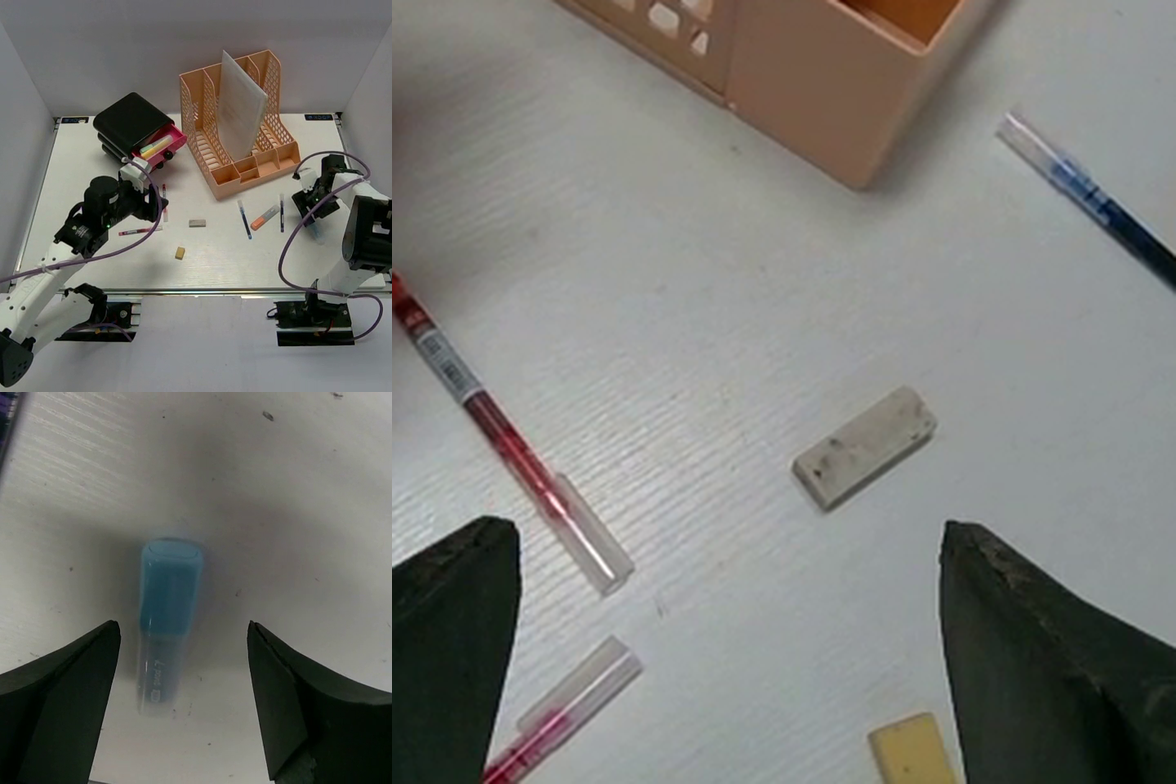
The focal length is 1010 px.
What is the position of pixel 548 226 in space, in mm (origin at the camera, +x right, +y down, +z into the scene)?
(-91, -64, 390)

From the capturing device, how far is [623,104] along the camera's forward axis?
413 millimetres

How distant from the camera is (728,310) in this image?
1.280 feet

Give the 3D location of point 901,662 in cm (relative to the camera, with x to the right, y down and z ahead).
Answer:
(4.2, 9.7, 35.6)

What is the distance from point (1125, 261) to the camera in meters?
0.428

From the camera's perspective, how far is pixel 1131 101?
45.7 cm

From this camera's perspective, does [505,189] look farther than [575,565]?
Yes

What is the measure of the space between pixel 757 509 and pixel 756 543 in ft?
0.041

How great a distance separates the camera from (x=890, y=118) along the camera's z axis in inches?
14.59

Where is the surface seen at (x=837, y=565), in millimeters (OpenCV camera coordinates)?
(19, 63, 364)

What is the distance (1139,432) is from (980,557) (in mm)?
302

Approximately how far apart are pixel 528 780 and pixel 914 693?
0.444 ft

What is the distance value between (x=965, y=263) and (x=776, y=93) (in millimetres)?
102

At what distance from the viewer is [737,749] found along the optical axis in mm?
336

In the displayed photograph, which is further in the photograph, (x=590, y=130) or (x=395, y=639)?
(x=590, y=130)

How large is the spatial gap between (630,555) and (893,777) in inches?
4.63

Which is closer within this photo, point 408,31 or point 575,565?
point 575,565

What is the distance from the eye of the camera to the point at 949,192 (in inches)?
16.73

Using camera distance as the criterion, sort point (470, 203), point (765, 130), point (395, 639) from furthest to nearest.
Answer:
point (765, 130), point (470, 203), point (395, 639)

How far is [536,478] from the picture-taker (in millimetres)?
352

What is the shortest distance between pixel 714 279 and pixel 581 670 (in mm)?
156

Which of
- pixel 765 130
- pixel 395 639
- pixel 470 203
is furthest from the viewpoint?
pixel 765 130

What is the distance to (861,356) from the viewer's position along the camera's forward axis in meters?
0.393
